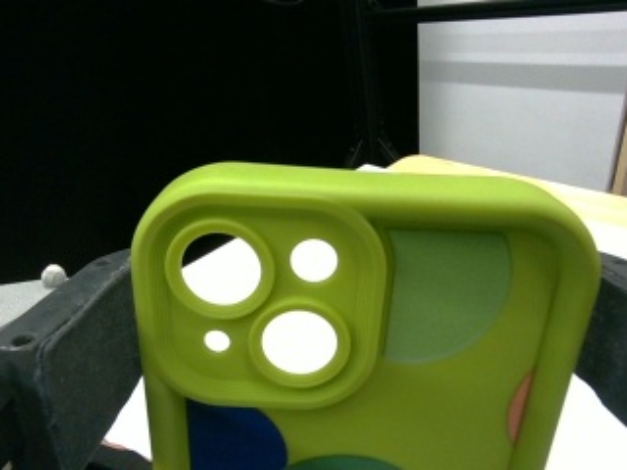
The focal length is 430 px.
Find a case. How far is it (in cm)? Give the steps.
Position in the image: (361, 331)
Edge pixels: (136, 316), (590, 316)
Span in the image = 590 - 136 = 454 px
Real span ≈ 7.8 cm
Depth = focal length × real span / span in the image = 430 × 7.8 / 454 = 7.4 cm
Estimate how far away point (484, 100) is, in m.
1.503
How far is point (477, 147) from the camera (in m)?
1.617
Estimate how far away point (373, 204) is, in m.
0.065
